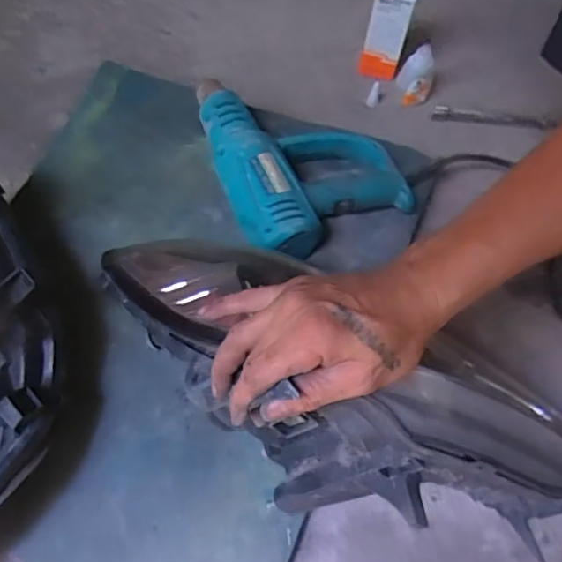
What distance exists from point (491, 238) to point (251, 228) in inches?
11.58

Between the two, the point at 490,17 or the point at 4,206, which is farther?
the point at 490,17

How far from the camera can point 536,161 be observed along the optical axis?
359 millimetres

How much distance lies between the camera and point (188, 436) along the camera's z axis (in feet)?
1.792

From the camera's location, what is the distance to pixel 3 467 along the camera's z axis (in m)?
0.440

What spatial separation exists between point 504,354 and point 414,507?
1.039 feet

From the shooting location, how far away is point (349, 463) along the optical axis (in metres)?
0.422

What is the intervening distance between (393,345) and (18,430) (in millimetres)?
325

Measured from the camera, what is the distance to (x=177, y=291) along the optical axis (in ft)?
1.543

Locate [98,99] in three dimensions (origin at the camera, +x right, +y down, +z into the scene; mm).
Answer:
(-227, -221, 709)

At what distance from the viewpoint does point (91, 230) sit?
2.092ft

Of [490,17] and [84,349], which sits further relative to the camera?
[490,17]

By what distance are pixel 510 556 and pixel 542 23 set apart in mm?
696

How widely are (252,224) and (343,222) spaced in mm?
115

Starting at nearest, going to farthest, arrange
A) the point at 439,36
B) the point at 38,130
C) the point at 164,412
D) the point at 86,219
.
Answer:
the point at 164,412
the point at 86,219
the point at 38,130
the point at 439,36

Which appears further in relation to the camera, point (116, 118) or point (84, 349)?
point (116, 118)

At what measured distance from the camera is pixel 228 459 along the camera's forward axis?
541 mm

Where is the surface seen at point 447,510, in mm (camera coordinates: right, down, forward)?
(168, 233, 572)

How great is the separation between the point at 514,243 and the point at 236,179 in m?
0.331

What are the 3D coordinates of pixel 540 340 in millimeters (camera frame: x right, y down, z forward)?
(286, 70, 662)

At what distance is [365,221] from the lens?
66.1 centimetres

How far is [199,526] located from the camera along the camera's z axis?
50.9cm

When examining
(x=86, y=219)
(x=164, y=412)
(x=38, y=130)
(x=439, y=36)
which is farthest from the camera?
(x=439, y=36)
